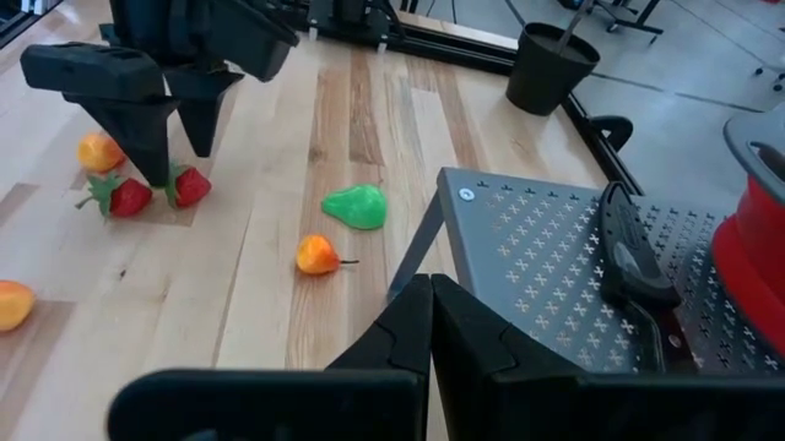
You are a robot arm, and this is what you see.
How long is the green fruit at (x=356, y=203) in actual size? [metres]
0.060
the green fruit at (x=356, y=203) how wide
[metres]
0.038
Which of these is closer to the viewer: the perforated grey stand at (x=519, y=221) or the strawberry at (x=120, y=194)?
perforated grey stand
